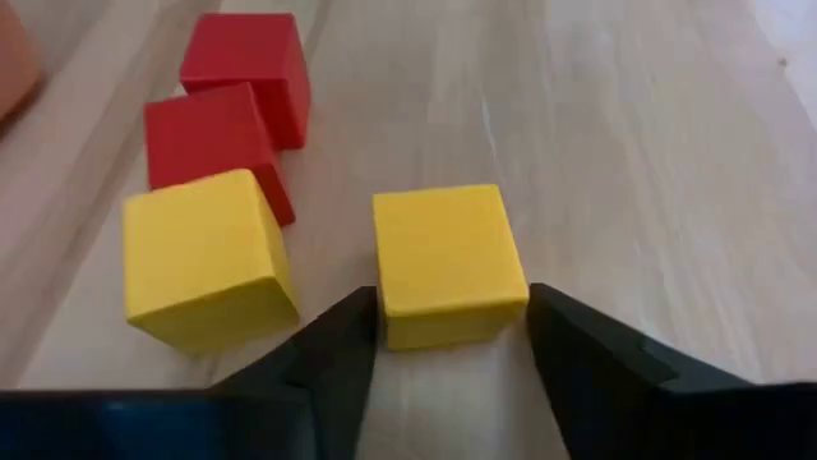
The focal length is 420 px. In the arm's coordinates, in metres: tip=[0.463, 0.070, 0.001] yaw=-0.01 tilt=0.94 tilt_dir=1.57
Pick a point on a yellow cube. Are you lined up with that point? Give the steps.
Yellow cube: at (452, 276)
Going straight down, the gripper lands at: (452, 301)
Gap right in the image ≈ -0.002 m
Gap up in the image ≈ -0.005 m (as if seen from straight overhead; perspective puts the point's pixel above the landing spot)
Image right, in the arm's axes = (cos(yaw), sin(yaw)) = (cos(-0.01), sin(-0.01)) = (1.000, -0.010)
Image up, in the arm's axes = (-sin(yaw), cos(yaw)) = (0.010, 1.000)
Move = gap right × image right + gap up × image up = -0.002 × (1.000, -0.010) + (-0.005) × (0.010, 1.000) = (-0.002, -0.005) m
New position = tip + move = (0.463, 0.070) + (-0.002, -0.005) = (0.461, 0.065) m
Length of the move = √((-0.002)² + (-0.005)²) = 0.005 m
Lined up (within 0.02 m)? 0.005 < 0.02, so yes
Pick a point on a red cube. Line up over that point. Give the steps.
Red cube: at (245, 45)
Going straight down, the gripper lands at: (452, 301)
Gap right in the image ≈ -0.059 m
Gap up in the image ≈ 0.067 m
Image right, in the arm's axes = (cos(yaw), sin(yaw)) = (cos(-0.01), sin(-0.01)) = (1.000, -0.010)
Image up, in the arm's axes = (-sin(yaw), cos(yaw)) = (0.010, 1.000)
Move = gap right × image right + gap up × image up = -0.059 × (1.000, -0.010) + 0.067 × (0.010, 1.000) = (-0.058, 0.068) m
New position = tip + move = (0.463, 0.070) + (-0.058, 0.068) = (0.405, 0.138) m
Length of the move = √((-0.058)² + 0.068²) = 0.089 m
Lined up before the move (within 0.02 m)? 0.089 ≥ 0.02, so no
